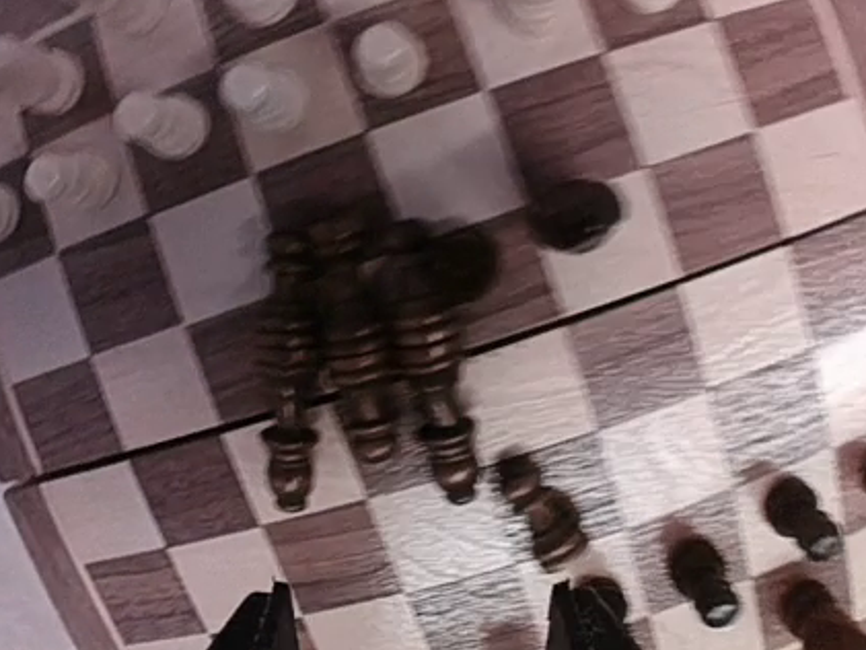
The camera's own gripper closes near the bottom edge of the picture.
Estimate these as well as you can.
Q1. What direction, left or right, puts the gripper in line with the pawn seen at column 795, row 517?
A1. Right

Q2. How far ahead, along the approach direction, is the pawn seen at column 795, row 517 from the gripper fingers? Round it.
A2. ~2 inches

